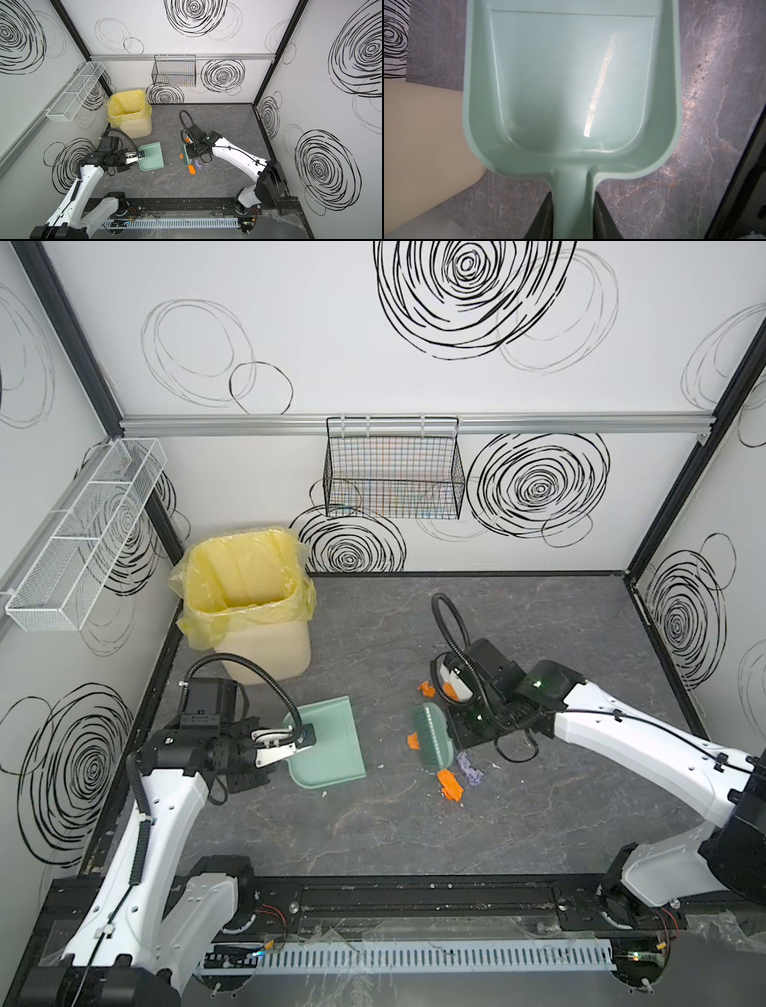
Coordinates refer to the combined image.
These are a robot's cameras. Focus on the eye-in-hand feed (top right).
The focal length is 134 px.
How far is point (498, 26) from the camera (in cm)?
10.7
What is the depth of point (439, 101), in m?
0.207
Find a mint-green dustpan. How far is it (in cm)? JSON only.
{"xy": [570, 83], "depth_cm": 11.2}
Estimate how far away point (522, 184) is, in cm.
26.1
